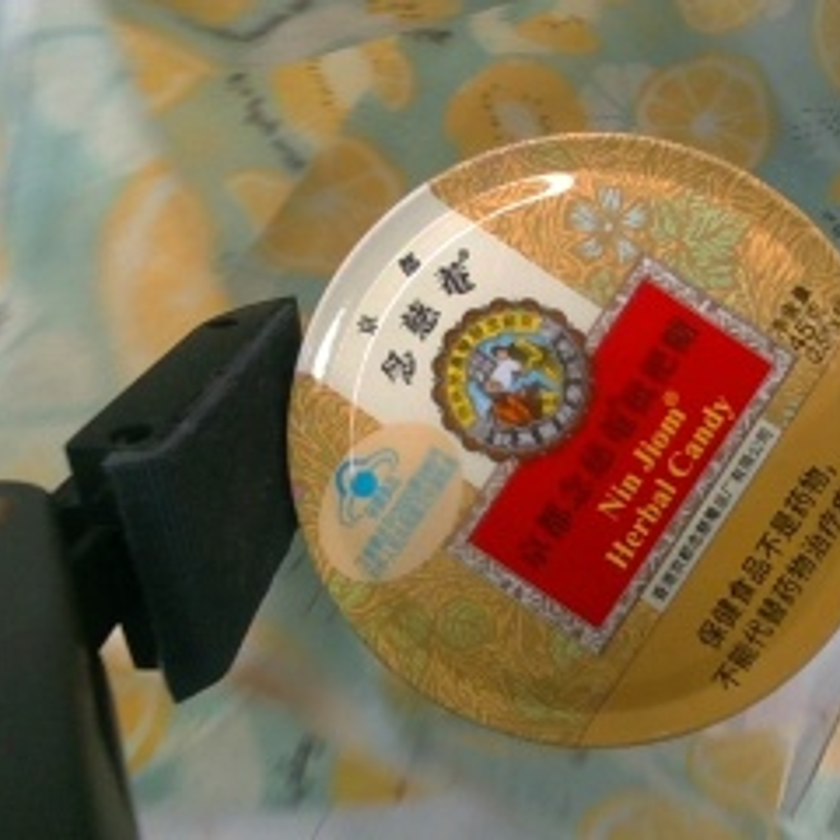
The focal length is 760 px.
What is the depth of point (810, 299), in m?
0.079
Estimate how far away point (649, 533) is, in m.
0.081
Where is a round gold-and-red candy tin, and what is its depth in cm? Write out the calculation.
Location: (596, 439)
Opposite edges: (593, 138), (593, 743)
Apparent size = 743 - 138 = 605 px
Physical size ≈ 6.5 cm
Distance from the camera = focal length * physical size / apparent size = 760 * 6.5 / 605 = 8.2 cm
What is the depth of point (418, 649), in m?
0.082
